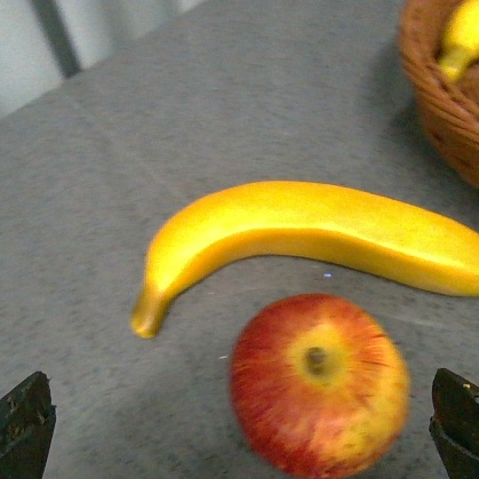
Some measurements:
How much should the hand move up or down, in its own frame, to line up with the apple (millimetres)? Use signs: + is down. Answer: 43
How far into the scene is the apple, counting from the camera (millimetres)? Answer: 162
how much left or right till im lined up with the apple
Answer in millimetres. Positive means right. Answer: 37
